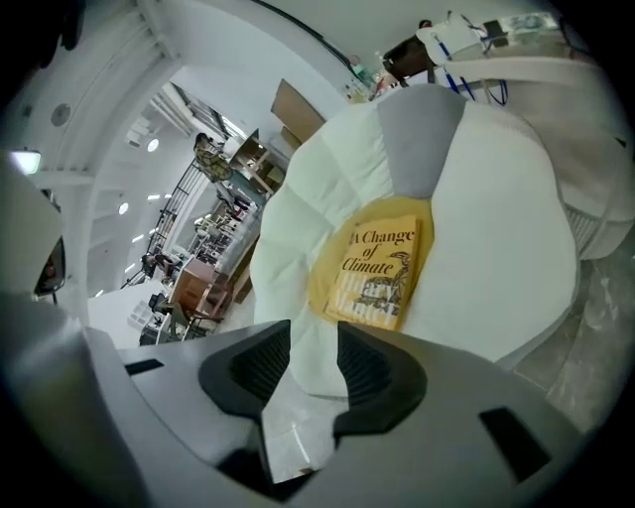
Between the book at (378, 270) and point (411, 328), what's the distance? Answer in cm. Answer in a sentence. The book at (378, 270) and point (411, 328) sit about 12 cm from each other.
Determine the distance from point (306, 172) to point (188, 213). Answer in cm. Tell me briefly. Straight-line distance, point (306, 172) to point (188, 213): 695 cm.
Distance of the book at (378, 270) from the lens? Answer in cm. Answer in a sentence. The z-distance from the camera to the book at (378, 270) is 28 cm.
From the camera's point of view, is point (306, 172) more than 40 cm away? Answer yes or no. yes
Going by depth from the camera, is point (335, 234) the nearer one relative to point (216, 126)? Answer yes or no. yes
